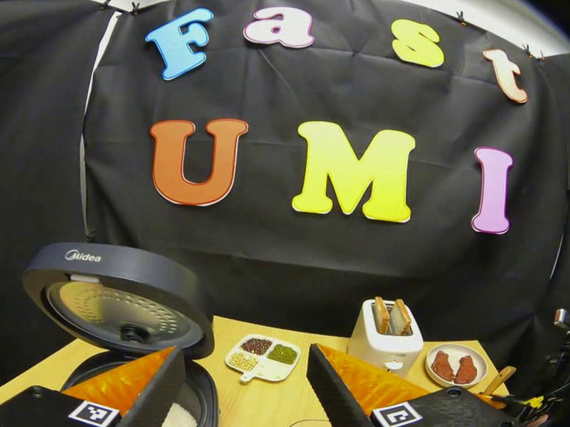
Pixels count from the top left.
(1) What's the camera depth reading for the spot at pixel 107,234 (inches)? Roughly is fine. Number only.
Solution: 31
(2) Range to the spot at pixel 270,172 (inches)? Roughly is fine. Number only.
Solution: 28
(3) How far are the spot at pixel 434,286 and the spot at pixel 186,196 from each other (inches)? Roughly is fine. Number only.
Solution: 32
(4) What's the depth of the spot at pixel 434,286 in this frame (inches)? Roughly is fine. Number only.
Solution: 27
